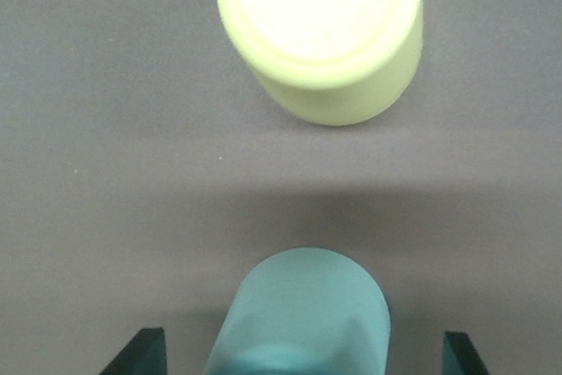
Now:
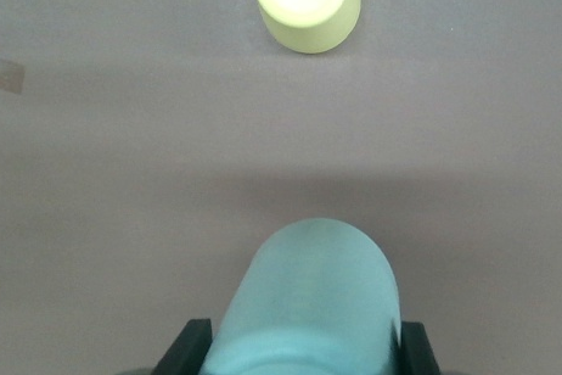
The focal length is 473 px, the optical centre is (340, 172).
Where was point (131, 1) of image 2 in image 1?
[42, 53]
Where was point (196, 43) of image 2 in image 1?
[147, 116]
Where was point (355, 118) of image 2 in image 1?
[420, 233]
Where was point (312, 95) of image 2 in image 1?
[343, 196]
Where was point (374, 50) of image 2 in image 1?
[448, 116]
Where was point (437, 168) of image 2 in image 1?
out of view
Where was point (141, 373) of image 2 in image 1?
on the gripper
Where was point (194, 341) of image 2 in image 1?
on the gripper
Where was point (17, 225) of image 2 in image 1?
out of view
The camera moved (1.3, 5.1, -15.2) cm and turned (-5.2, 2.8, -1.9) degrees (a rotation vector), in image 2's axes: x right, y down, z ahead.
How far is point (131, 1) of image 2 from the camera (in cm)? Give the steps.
Match in image 1: (42, 53)
Lens distortion: small
With the camera's turn undone = (42, 53) rotated by (5.2, -2.8, 1.9) degrees = (4, -10)
Disparity in x = 4 − 131 = -127 px
Pixels from centre = 4 − 340 = -336 px
Depth = (focal length × move right − pixels from centre × move ahead) ÷ disparity = (473 × 1.3 − (-336) × (-15.2)) ÷ (-127) = (614.9 − 5107.2) ÷ (-127) = -4492.3 ÷ (-127) = 35.4 cm
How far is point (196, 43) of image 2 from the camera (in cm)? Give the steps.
Match in image 1: (147, 116)
Lens distortion: small
With the camera's turn undone = (147, 116) rotated by (5.2, -2.8, 1.9) degrees = (119, 63)
Disparity in x = 119 − 196 = -77 px
Pixels from centre = 119 − 340 = -221 px
Depth = (focal length × move right − pixels from centre × move ahead) ÷ disparity = (473 × 1.3 − (-221) × (-15.2)) ÷ (-77) = (614.9 − 3359.2) ÷ (-77) = -2744.3 ÷ (-77) = 35.6 cm
